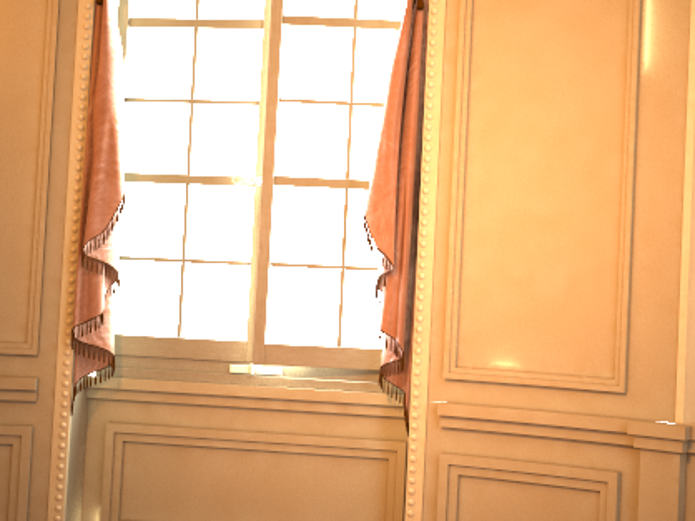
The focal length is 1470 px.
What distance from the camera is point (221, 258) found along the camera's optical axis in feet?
19.1

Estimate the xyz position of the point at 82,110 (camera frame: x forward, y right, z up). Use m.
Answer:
(5.68, -1.01, 0.57)

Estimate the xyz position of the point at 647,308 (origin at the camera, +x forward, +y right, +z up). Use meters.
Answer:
(4.90, 1.01, -0.16)

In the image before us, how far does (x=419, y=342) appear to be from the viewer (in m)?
5.35

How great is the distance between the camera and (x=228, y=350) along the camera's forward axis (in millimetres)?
5783

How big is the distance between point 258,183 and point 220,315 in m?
0.54

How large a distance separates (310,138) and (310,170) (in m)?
0.12

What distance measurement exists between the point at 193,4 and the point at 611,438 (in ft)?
7.85

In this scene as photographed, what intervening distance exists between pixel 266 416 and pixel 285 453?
16 centimetres

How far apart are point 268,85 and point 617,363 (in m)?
1.74

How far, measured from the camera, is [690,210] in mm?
4811

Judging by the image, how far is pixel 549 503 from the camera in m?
5.10

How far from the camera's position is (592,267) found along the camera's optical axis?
5.03 metres

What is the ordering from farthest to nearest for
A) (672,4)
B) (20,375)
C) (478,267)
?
(20,375)
(478,267)
(672,4)

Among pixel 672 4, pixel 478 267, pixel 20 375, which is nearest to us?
pixel 672 4

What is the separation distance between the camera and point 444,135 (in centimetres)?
535

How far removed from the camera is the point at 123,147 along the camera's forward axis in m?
5.67

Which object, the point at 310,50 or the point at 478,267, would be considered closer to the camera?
the point at 478,267

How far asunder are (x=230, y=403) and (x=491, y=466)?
114 cm

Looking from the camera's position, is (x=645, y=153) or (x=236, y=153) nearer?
(x=645, y=153)

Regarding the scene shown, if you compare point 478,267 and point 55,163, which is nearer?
point 478,267

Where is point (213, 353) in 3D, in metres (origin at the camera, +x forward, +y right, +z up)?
(5.80, -0.52, -0.36)

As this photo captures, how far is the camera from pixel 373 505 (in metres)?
5.66
